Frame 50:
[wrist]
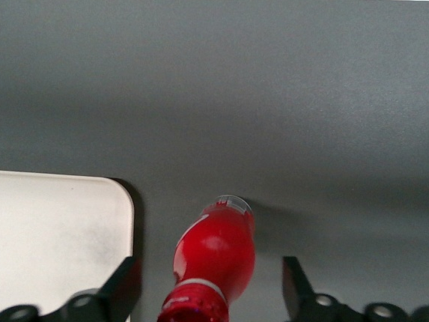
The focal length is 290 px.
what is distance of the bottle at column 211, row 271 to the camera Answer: 14.1 centimeters
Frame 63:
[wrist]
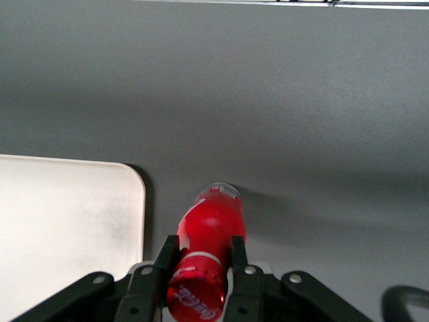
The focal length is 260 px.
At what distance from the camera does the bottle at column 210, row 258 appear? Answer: 12.6 centimeters
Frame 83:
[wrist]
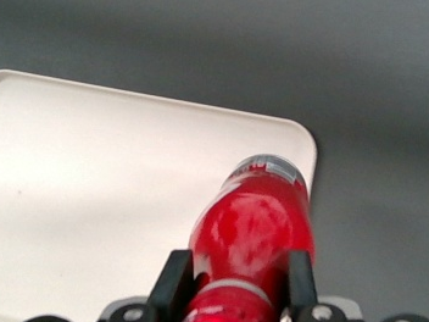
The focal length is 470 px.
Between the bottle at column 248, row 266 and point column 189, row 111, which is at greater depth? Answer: Point column 189, row 111
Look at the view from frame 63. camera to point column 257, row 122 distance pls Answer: 29.1 centimeters
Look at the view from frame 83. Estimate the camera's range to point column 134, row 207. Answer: 51.8 centimeters
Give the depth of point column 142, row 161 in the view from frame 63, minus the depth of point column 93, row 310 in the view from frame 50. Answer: 20.2 centimeters
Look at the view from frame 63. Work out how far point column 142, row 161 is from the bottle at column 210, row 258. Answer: 20.0 centimeters
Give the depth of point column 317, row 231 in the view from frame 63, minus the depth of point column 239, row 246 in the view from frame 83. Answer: 14.1 centimeters
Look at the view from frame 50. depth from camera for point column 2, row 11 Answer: 30.6 centimeters
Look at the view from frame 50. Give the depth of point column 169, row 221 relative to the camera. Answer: 29.7 centimeters
